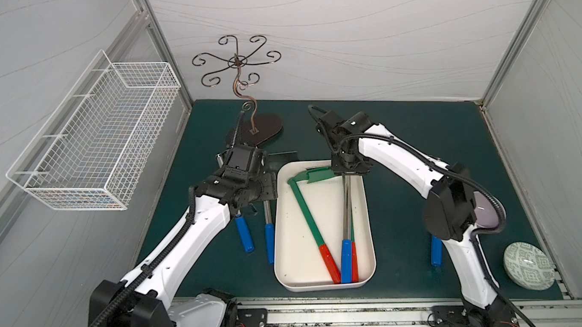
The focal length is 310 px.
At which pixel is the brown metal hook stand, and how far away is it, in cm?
(248, 132), 111.9 cm
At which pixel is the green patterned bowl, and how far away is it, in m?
(528, 265), 0.836 m
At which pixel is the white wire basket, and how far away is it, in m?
(94, 149), 0.702 m
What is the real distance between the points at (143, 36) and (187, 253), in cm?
78.7
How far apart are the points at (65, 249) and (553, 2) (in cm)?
139.9
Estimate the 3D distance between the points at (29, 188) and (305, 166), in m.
0.628
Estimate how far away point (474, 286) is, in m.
0.636
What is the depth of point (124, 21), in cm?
89.0
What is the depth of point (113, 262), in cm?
82.0
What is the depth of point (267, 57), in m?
0.903
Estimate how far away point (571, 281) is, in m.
0.864
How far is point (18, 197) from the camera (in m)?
0.543
